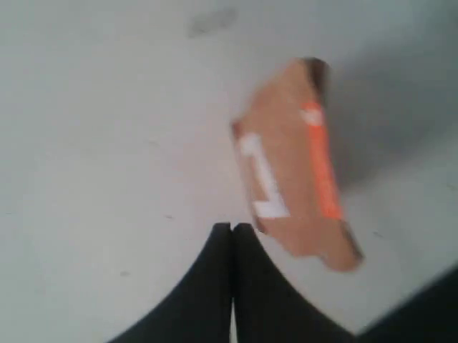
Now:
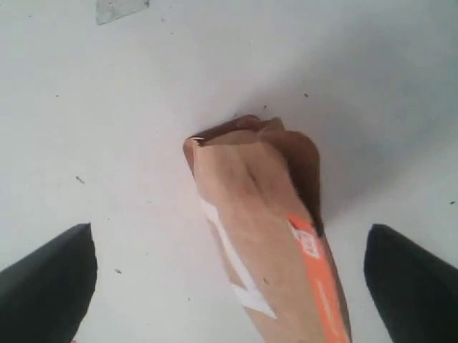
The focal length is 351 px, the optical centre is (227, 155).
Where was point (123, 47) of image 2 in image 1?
[177, 51]
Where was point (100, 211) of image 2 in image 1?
[151, 170]
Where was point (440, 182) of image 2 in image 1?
[428, 166]
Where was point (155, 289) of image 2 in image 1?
[189, 236]
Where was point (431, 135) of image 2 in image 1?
[418, 127]
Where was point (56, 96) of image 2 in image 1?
[128, 84]
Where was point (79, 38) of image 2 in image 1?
[147, 44]
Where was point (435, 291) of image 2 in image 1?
on the gripper
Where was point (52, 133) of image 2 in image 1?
[122, 110]
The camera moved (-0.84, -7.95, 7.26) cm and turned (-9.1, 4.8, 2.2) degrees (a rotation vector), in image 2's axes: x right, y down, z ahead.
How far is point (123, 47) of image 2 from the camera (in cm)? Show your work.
Match in image 1: (177, 51)
Lens distortion: small
Corrected for the turn = (177, 51) rotated by (9.1, -4.8, -2.2) degrees = (137, -13)
Shift in y = -13 - 47 = -60 px
Pixels from centre = -13 - 155 = -168 px
Depth = (focal length * move down - pixels from centre * move ahead) / shift = (351 * (-7.95) - (-168) * 7.26) / (-60) = (-2790.45 - (-1219.68)) / (-60) = -1570.77 / (-60) = 26.2 cm
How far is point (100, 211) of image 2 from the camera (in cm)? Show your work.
Match in image 1: (151, 170)
Lens distortion: small
Corrected for the turn = (151, 170) rotated by (9.1, -4.8, -2.2) degrees = (119, 117)
Shift in y = 117 - 211 = -94 px
Pixels from centre = 117 - 155 = -38 px
Depth = (focal length * move down - pixels from centre * move ahead) / shift = (351 * (-7.95) - (-38) * 7.26) / (-94) = (-2790.45 - (-275.88)) / (-94) = -2514.57 / (-94) = 26.8 cm
